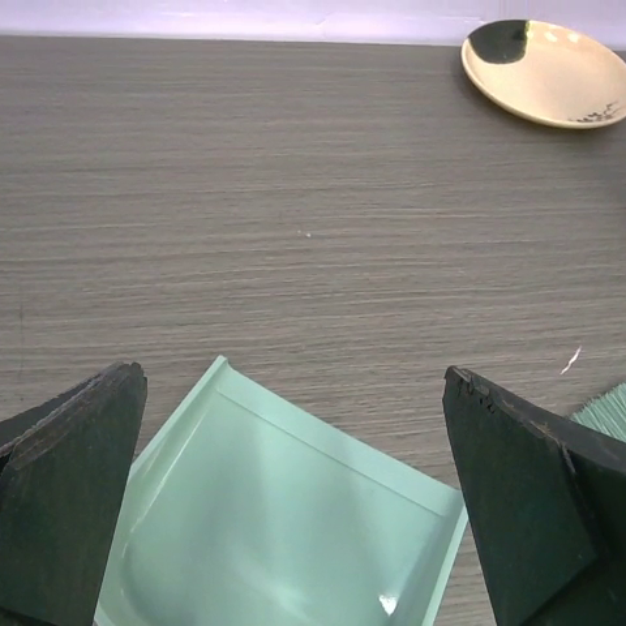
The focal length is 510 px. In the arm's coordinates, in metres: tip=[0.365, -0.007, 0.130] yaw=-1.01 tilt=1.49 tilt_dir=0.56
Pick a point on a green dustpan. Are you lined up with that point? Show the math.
Green dustpan: at (264, 518)
Going straight down, the gripper lands at: (284, 492)
Error right in the image: about -0.009 m
Error up in the image: about -0.012 m
Image right, in the arm's axes = (cos(yaw), sin(yaw)) = (cos(-1.01), sin(-1.01)) = (0.532, -0.847)
Image up, in the arm's axes = (-sin(yaw), cos(yaw)) = (0.847, 0.532)
Move = error right * image right + error up * image up = -0.009 * (0.532, -0.847) + (-0.012) * (0.847, 0.532) = (-0.015, 0.001) m
New position = tip + move = (0.365, -0.007) + (-0.015, 0.001) = (0.350, -0.006) m
Distance to move = sqrt((-0.015)^2 + 0.001^2) = 0.015 m
Lined up (within 0.02 m)? 0.015 < 0.02, so yes
